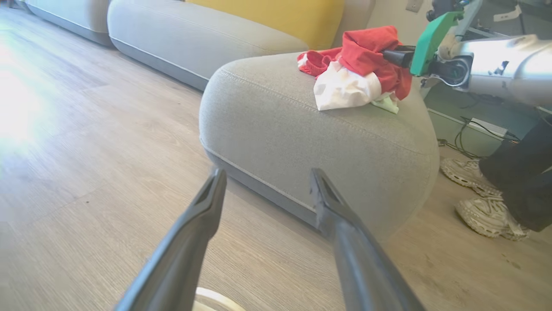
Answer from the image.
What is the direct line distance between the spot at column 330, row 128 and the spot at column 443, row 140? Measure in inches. 57.6
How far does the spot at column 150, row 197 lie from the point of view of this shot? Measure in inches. 22.0
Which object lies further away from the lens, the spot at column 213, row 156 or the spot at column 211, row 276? spot at column 213, row 156
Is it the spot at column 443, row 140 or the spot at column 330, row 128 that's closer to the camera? spot at column 330, row 128
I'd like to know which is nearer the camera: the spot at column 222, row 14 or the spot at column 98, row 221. spot at column 98, row 221
